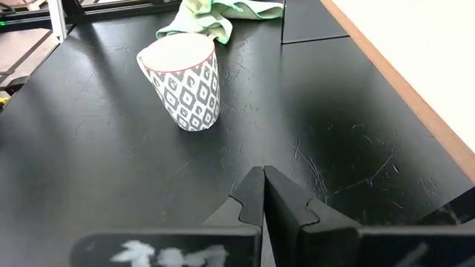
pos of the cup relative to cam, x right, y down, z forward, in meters (-0.067, -0.078, 0.260)
